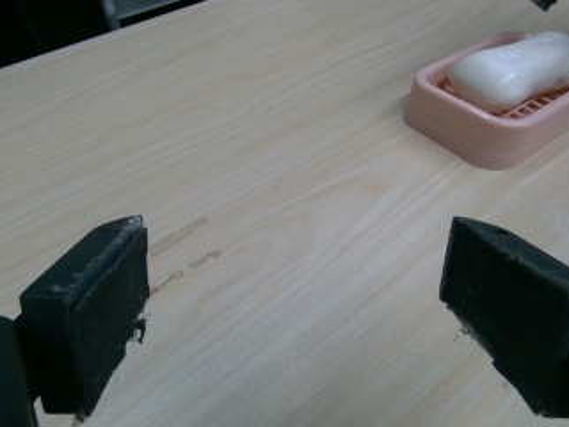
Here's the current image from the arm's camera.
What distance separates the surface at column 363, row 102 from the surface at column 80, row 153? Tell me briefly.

It comes to 22.4 cm.

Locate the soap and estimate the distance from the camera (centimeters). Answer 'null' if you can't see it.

column 520, row 68, 25.2 cm

